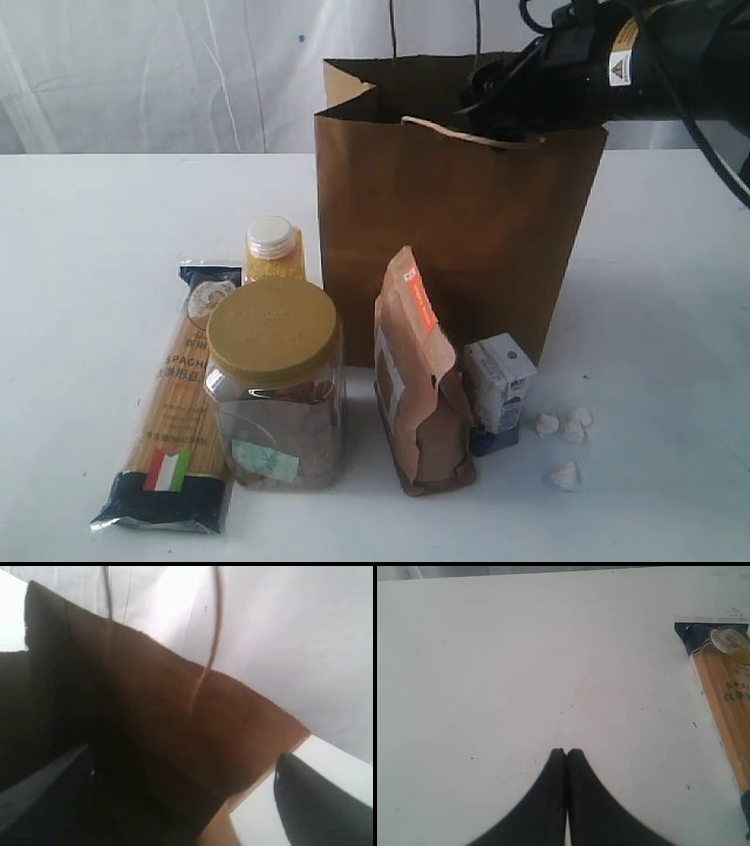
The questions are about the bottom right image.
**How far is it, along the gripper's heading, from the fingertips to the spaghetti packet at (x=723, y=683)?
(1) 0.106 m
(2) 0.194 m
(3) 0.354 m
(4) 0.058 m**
(2)

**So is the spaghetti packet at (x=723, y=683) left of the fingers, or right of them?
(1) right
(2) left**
(1)

